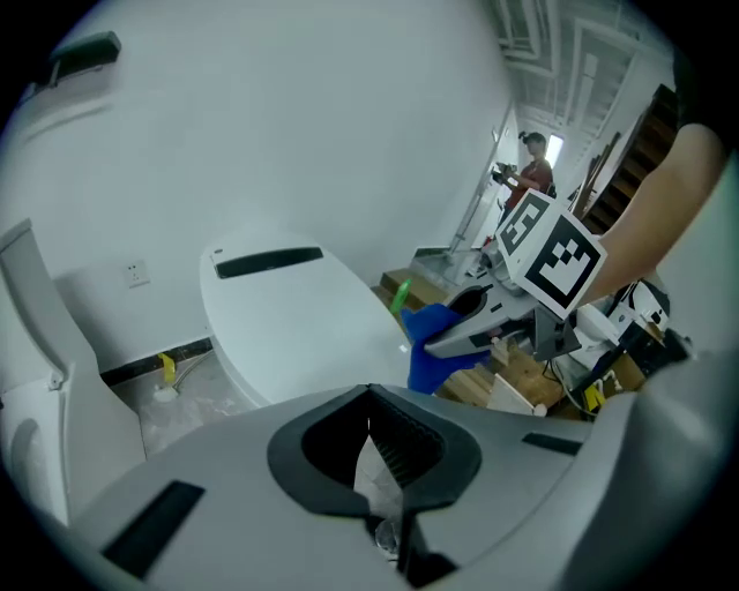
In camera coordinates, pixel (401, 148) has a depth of 72.2 centimetres.
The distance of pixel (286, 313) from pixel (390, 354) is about 24.5 centimetres.
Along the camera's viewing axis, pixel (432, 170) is 97.2 centimetres out.
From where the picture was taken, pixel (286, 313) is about 34.9 centimetres away.
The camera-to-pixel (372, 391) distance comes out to 9.7 centimetres.
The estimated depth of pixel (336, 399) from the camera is 8.5 centimetres.
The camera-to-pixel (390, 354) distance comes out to 38.2 centimetres.
